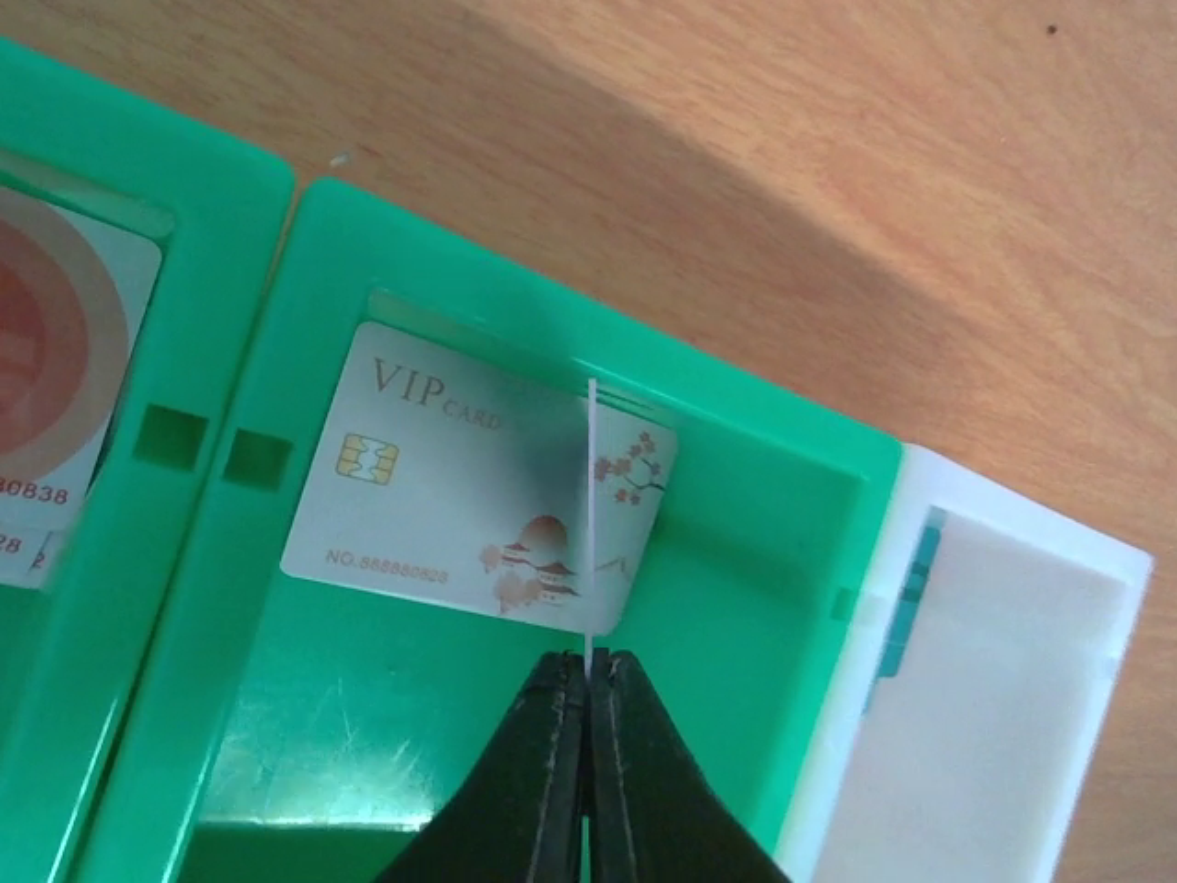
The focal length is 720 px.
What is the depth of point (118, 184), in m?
0.077
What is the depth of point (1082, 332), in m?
0.314
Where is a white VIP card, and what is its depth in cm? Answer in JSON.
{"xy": [447, 486], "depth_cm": 15.7}
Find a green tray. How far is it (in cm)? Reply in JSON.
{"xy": [87, 146], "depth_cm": 7.5}
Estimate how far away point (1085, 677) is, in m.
0.206
